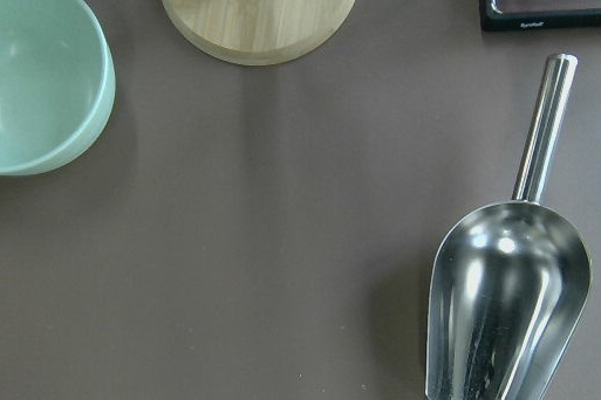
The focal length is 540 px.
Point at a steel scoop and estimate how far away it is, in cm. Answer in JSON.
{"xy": [503, 315], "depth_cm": 35.3}
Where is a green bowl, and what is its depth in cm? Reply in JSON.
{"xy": [16, 80], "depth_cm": 38.8}
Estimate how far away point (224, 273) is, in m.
0.381
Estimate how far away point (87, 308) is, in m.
0.381
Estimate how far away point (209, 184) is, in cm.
38.7
